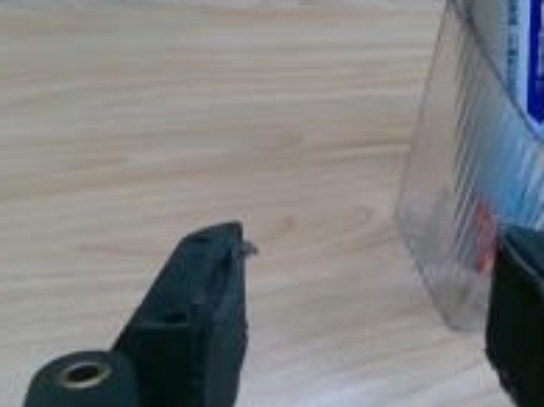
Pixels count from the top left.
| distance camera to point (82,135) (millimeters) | 331 |
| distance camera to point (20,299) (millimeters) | 251 |
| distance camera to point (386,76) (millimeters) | 408 |
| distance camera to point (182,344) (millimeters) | 73 |
